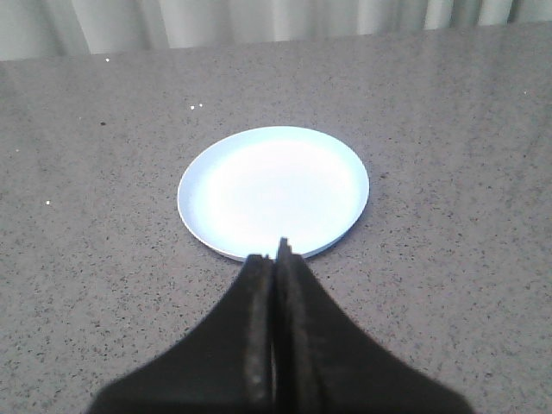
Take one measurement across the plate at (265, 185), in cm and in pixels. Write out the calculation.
Real size ≈ 18.2 cm
Opposite edges: (178, 198), (368, 186)
Apparent size = sqrt((368 - 178)^2 + (198 - 186)^2) = 190 px
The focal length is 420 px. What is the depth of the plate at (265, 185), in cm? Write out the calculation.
Distance = focal length * real size / apparent size = 420 * 18.2 / 190 = 40.2 cm
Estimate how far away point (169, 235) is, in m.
0.399
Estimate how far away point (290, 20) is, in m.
0.664
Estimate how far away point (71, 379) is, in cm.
30.6
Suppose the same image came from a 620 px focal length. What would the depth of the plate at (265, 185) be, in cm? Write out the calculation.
Distance = focal length * real size / apparent size = 620 * 18.2 / 190 = 59.4 cm
